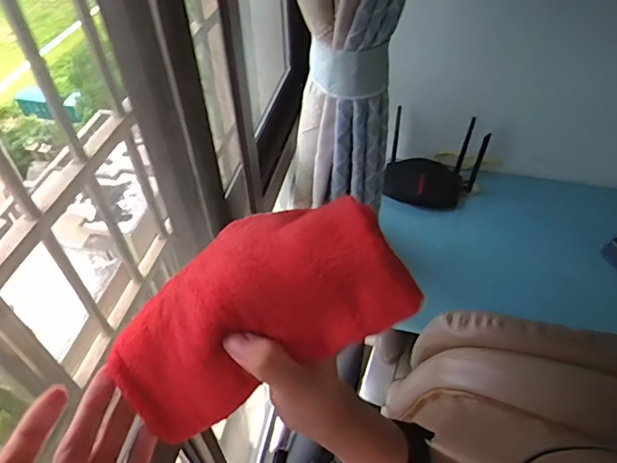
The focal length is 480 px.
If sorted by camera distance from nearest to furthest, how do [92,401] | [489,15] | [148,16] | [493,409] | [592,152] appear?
1. [92,401]
2. [148,16]
3. [493,409]
4. [489,15]
5. [592,152]

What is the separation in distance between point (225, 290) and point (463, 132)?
3.353 ft

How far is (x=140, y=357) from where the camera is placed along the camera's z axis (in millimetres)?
289

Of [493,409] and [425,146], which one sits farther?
[425,146]

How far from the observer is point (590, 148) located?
3.278 ft

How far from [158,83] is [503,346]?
0.493m

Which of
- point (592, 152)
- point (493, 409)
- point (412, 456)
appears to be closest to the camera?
point (412, 456)

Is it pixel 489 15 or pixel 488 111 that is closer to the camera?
pixel 489 15

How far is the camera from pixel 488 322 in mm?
614

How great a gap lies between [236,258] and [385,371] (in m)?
0.830

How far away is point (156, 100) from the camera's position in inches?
19.05

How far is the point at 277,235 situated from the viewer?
25.5 centimetres

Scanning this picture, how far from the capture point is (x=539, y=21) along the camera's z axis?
0.644m

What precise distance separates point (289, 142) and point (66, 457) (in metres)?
0.798

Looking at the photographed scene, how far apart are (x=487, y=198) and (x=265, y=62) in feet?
2.046

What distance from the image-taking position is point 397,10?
65.1 cm

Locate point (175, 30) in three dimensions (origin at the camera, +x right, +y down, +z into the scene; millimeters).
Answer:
(-127, -192, 458)

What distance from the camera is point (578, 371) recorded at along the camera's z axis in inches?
21.50

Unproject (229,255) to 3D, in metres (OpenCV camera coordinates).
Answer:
(-0.044, 0.013, 0.263)

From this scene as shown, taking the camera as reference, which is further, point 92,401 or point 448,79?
point 448,79

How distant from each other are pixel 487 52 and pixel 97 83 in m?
0.643

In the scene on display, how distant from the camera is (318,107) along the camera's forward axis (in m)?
0.784

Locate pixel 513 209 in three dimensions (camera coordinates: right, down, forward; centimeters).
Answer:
(49.8, -5.4, 116.7)
